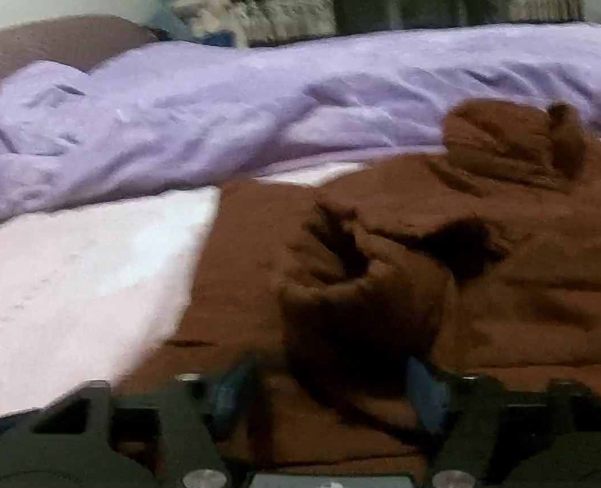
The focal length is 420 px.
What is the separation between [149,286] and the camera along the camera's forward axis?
0.303 m

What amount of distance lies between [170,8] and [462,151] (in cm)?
242.1

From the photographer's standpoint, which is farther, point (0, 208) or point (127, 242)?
point (0, 208)

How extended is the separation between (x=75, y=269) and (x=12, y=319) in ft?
0.259

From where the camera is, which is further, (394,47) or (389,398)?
(394,47)

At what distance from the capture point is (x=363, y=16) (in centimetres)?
302.1

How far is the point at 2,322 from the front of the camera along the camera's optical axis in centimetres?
30.5

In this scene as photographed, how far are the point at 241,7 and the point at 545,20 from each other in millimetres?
1704

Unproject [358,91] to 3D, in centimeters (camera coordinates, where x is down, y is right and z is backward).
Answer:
(-17.8, 6.6, -47.2)

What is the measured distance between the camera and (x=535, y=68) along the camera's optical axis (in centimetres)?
40.8

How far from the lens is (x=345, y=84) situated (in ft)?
1.572

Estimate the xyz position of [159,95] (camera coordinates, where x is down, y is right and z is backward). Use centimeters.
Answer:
(-26.1, -25.1, -69.0)

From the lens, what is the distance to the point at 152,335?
0.814ft

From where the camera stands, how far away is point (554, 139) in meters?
0.271

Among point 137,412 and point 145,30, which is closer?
point 137,412

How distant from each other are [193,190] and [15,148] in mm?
476

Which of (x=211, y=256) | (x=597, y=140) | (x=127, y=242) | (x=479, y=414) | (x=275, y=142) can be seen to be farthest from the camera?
(x=275, y=142)

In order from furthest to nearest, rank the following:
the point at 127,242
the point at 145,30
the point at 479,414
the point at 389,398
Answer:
1. the point at 145,30
2. the point at 127,242
3. the point at 389,398
4. the point at 479,414

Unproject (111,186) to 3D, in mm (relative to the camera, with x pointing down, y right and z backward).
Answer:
(-73, -238, -494)

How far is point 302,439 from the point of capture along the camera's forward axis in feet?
0.401

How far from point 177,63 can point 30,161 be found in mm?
912

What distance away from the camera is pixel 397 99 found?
17.84 inches

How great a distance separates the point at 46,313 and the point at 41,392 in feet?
0.335
